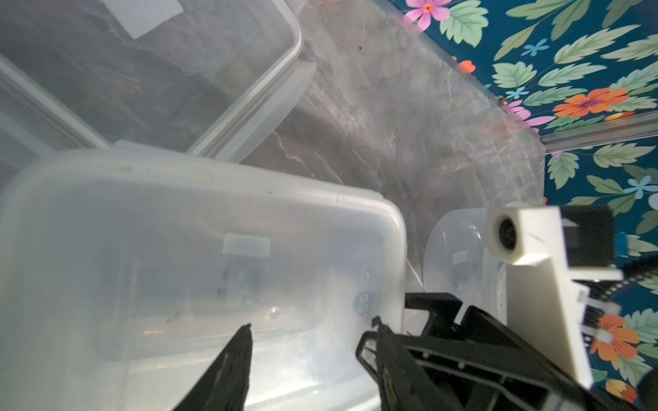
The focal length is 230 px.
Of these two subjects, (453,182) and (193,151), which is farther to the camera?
(453,182)

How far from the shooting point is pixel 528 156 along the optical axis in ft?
1.472

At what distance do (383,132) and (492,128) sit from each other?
25.4cm

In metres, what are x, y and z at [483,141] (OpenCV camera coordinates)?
(0.259, -0.097, 0.360)

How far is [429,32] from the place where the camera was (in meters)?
0.314

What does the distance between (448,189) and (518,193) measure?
0.222 m

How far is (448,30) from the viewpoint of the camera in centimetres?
30.9

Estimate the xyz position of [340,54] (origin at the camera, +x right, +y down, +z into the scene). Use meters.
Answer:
(0.022, -0.140, 0.224)

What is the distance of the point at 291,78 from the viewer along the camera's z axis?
0.646 ft

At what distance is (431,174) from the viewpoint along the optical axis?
0.292 m

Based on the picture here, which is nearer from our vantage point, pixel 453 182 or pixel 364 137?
pixel 364 137

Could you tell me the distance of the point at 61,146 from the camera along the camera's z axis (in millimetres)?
126

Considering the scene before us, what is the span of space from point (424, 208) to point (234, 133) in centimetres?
22.9

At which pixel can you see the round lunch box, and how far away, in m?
(449,249), 0.305 m

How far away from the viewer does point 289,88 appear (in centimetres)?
19.6

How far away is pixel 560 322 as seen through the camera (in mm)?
111

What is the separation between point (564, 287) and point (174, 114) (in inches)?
9.52

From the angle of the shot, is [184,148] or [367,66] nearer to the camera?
[184,148]
